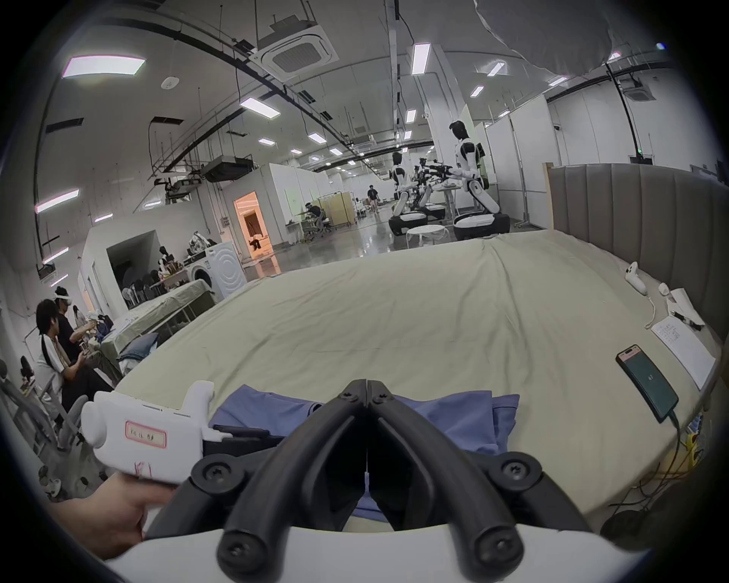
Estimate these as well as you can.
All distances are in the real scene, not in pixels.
* **the spot at pixel (235, 326) to the spot at pixel (291, 355) dist:** 39.1 cm
* **the spot at pixel (291, 355) distance from viewpoint:** 46.6 cm
* **farther from viewpoint the spot at pixel (402, 169) vs the spot at pixel (384, 254):** the spot at pixel (402, 169)
* **farther from lens, the spot at pixel (229, 181) or the spot at pixel (235, 326):** the spot at pixel (229, 181)
* **the spot at pixel (384, 254) → the spot at pixel (523, 206) length:** 308.5 cm
* **distance from camera to the spot at pixel (523, 206):** 264.7 cm
* **the spot at pixel (402, 169) / the spot at pixel (522, 445) distance:** 406.1 cm
* **the spot at pixel (522, 445) range from camera:** 16.6 cm
